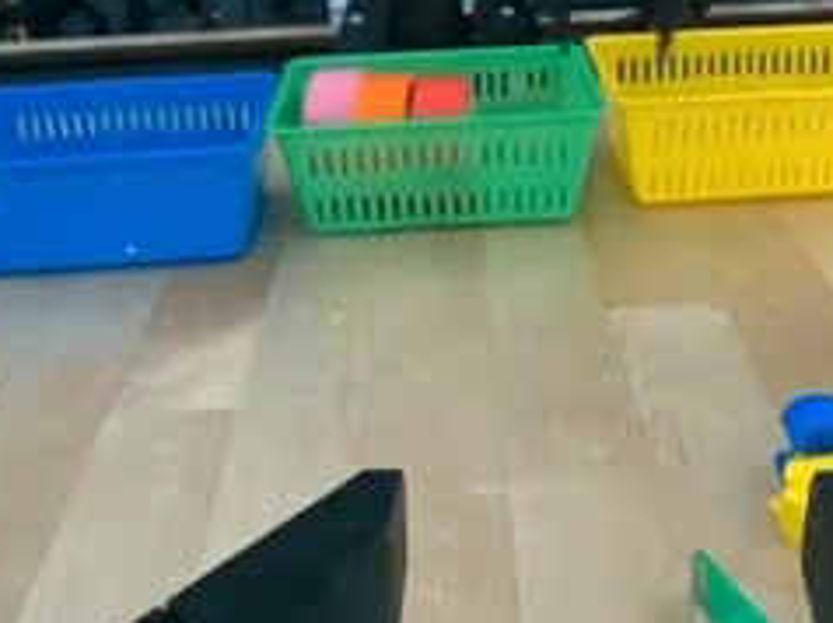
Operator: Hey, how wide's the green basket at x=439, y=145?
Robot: 14.0 centimetres
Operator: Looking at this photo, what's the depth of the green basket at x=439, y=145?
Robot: 49.9 centimetres
